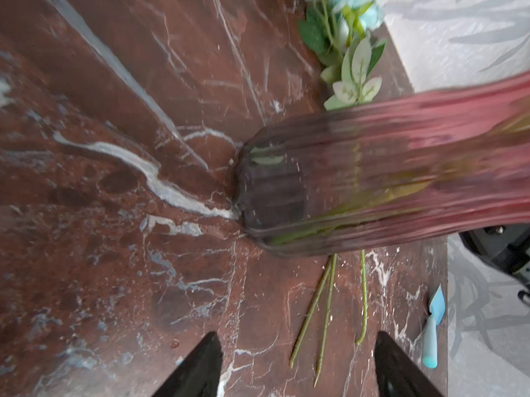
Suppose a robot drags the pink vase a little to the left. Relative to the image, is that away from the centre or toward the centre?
Toward the centre.
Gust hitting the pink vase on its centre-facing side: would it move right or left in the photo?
Right.
